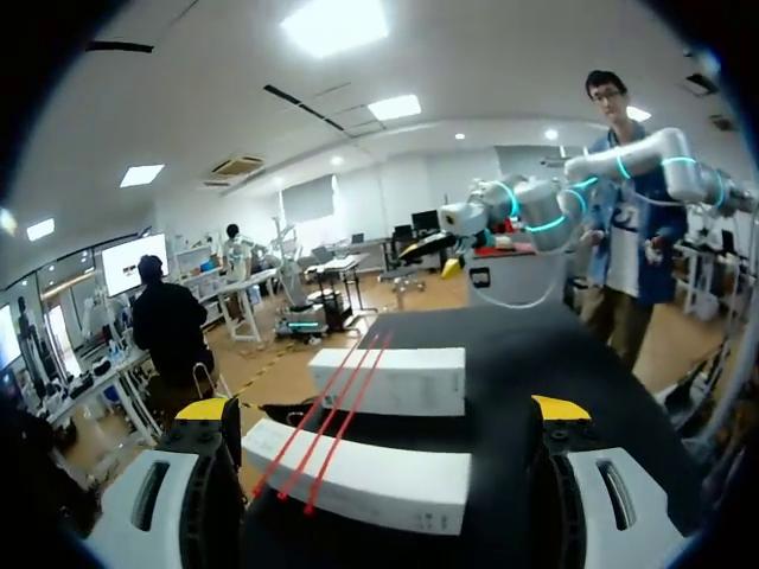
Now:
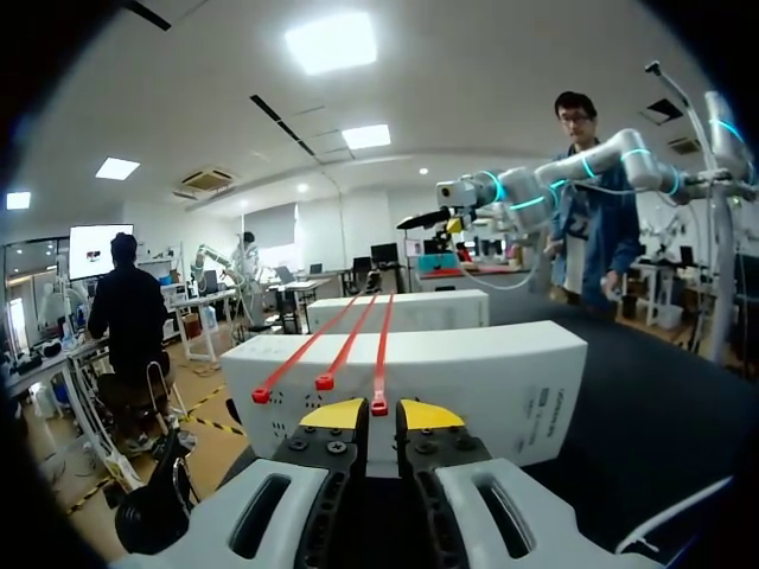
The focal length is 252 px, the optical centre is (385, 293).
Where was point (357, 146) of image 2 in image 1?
[386, 117]
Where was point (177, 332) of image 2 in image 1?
[221, 314]
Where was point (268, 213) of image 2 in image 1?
[305, 187]
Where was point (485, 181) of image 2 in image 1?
[498, 198]
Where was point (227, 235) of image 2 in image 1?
[265, 212]
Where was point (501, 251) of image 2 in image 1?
hidden
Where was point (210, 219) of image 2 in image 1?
[247, 200]
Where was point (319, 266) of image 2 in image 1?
[361, 235]
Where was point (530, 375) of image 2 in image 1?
[413, 508]
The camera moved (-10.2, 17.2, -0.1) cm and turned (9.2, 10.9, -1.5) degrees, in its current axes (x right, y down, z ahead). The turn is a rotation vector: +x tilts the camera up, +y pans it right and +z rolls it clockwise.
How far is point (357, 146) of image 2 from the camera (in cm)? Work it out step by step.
Same point in image 1: (386, 117)
Lens distortion: too large to triangulate
Estimated depth ≈ 311.7 cm
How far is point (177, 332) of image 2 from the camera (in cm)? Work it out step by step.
Same point in image 1: (221, 314)
Lens distortion: too large to triangulate
Estimated depth ≈ 321.2 cm
